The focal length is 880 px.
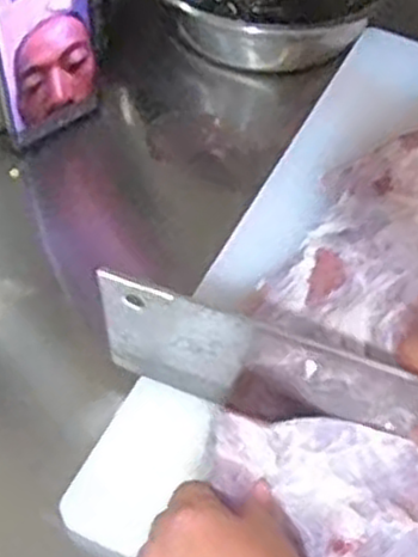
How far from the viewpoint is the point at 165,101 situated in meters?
0.814

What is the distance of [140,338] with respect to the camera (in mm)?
489

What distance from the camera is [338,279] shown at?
1.737 ft

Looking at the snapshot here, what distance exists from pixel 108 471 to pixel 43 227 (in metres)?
0.259

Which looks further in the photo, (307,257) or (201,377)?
(307,257)

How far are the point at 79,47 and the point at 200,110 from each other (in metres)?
0.205

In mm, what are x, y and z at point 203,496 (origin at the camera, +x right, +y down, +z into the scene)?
(-3, 107, 424)

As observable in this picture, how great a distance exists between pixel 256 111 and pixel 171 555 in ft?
1.528

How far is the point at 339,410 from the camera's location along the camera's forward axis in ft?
1.546

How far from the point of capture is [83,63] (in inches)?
25.11

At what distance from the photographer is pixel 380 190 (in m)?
0.557

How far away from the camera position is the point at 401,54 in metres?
0.698

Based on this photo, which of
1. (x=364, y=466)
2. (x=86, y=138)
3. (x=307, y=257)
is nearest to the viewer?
(x=364, y=466)

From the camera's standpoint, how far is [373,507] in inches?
17.31

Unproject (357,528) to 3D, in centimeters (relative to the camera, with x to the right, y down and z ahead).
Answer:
(7.6, 12.7, 43.5)

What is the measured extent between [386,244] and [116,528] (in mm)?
229

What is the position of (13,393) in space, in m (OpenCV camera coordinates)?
(-0.187, 0.111, 0.849)

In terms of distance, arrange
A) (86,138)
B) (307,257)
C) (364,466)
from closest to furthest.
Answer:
(364,466), (307,257), (86,138)

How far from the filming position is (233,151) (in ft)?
2.634

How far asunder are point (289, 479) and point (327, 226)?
17.7 cm

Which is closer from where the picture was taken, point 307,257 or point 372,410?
point 372,410

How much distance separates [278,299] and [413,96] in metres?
0.248

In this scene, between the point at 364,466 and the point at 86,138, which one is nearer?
the point at 364,466
